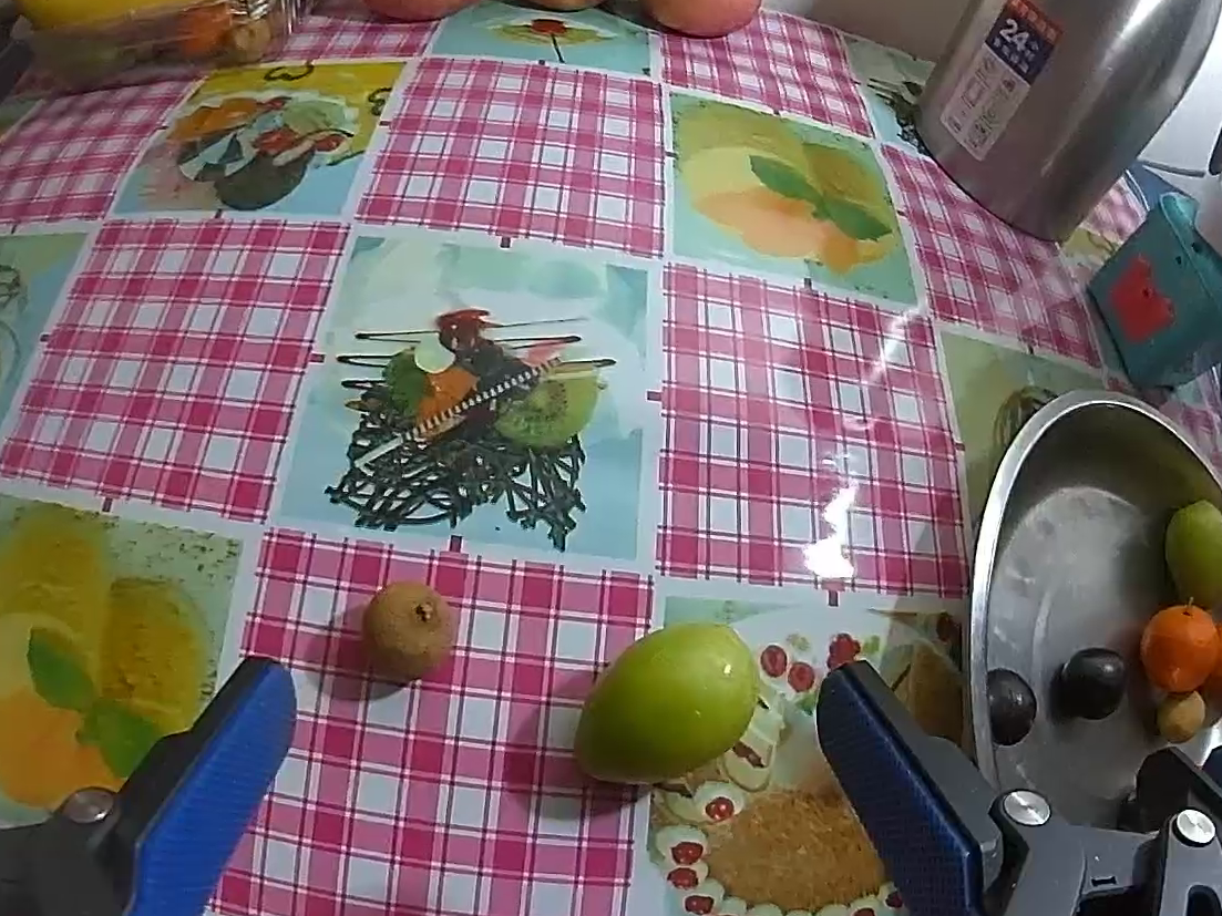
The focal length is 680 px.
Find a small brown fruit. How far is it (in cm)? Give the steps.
Pixel: (409, 628)
Edge pixels: (361, 632), (455, 632)
Apparent size = 455 − 361 = 94 px
True size ≈ 2.5 cm
Distance from the camera = focal length × true size ÷ apparent size = 680 × 2.5 ÷ 94 = 18.1 cm
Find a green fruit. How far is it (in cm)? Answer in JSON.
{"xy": [667, 703], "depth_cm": 15.8}
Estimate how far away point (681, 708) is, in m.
0.157
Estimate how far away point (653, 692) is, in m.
0.160
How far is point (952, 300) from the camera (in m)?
0.261
